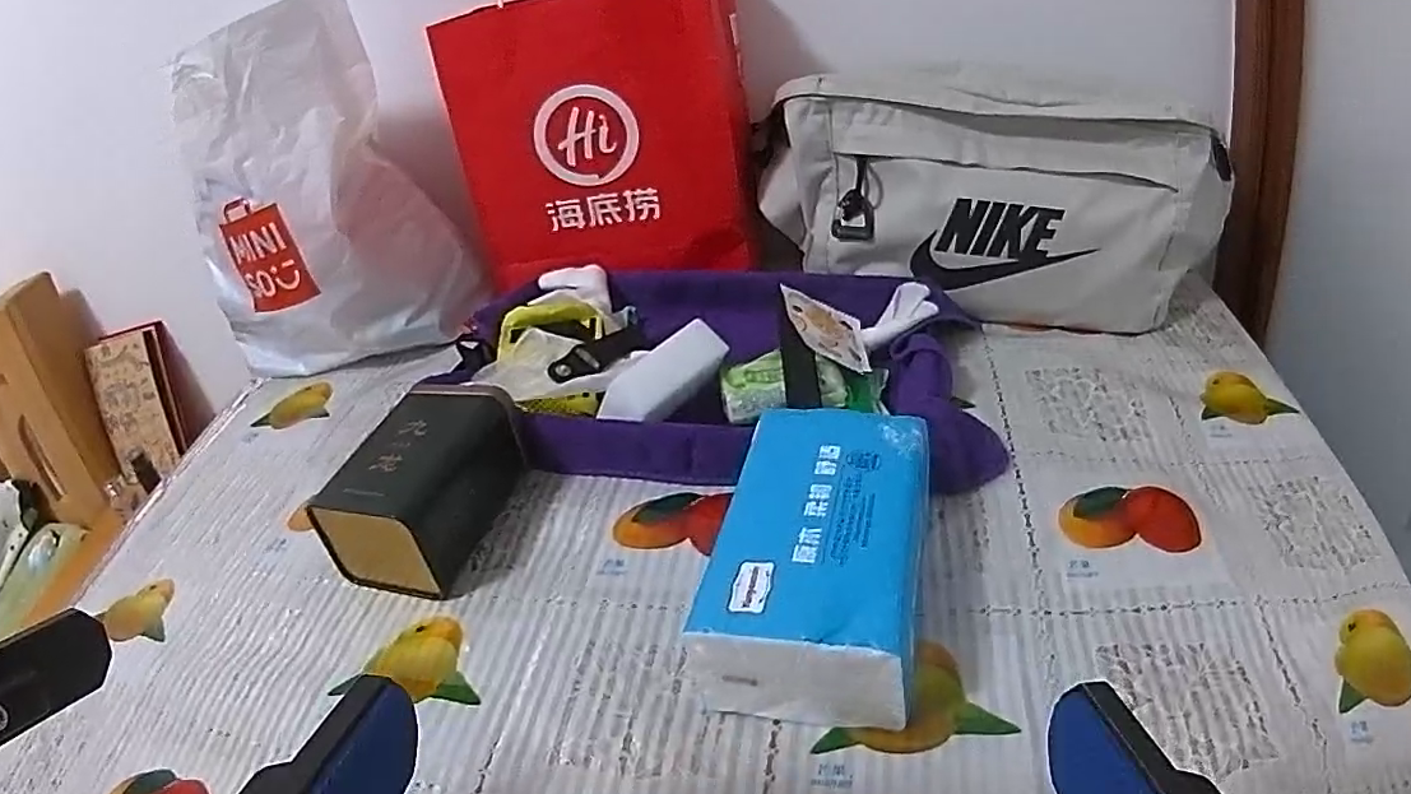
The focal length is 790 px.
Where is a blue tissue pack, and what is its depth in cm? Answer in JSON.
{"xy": [815, 567], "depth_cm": 31.6}
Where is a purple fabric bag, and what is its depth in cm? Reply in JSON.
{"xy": [948, 414], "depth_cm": 43.4}
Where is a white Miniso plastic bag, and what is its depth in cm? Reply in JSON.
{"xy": [298, 198], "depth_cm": 51.7}
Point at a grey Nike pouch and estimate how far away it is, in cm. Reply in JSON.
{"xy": [999, 198], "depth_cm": 51.8}
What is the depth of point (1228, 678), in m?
0.304
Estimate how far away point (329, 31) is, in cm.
47.9
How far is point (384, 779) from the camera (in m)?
0.097
